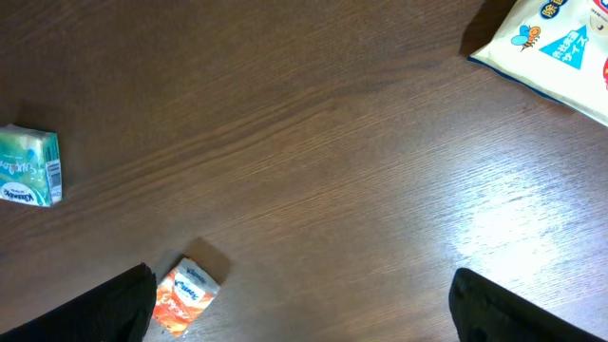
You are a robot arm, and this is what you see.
- In pixel coordinates with the origin at the top-left and y increasing downward, which has the smaller y value: the green packet located at (30, 165) or the orange Kleenex tissue pack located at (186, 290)?
- The green packet
- To check whether a tray fits between them, you run a ruler from the orange Kleenex tissue pack toward the green packet located at (30, 165). Which way in the picture does it point, left or right?
- Left
- Suppose an object were set at the exact midpoint of the green packet located at (30, 165) and the orange Kleenex tissue pack. Would it show up right of the green packet located at (30, 165) in the image?
- Yes
